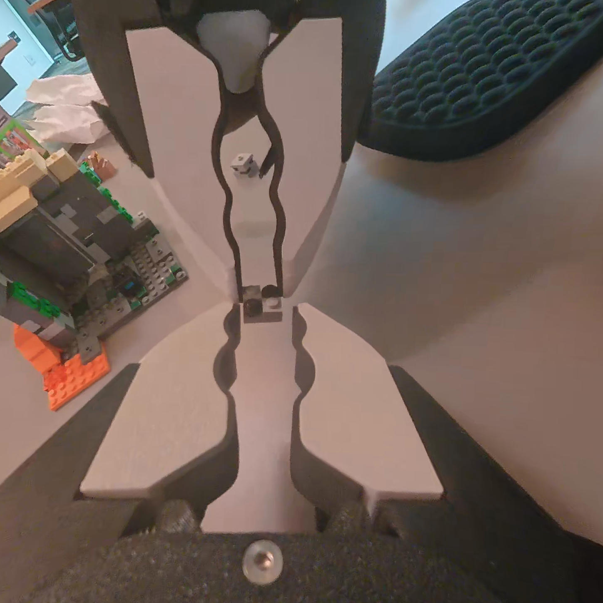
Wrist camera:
### Point column 572, row 455 closer than point column 508, row 195?
(1) Yes
(2) No
(1)

### Estimate how far from the lens the orange plate at column 76, row 381 is.
(1) 21.6 centimetres
(2) 5.7 centimetres
(3) 2.9 centimetres
(4) 11.1 centimetres
(1)

### Say the depth of point column 389, row 391.
(1) 8.6 centimetres
(2) 14.9 centimetres
(1)

### Estimate the distance from the camera to point column 526, row 1.
(1) 50.0 centimetres
(2) 28.6 centimetres
(2)

### I'd like the distance from the camera to point column 364, row 174.
(1) 44.8 centimetres
(2) 26.0 centimetres
(3) 15.1 centimetres
(2)

### Seen from the camera, which is farther off, point column 177, row 396 or point column 347, row 354?
(1) point column 347, row 354
(2) point column 177, row 396
(1)

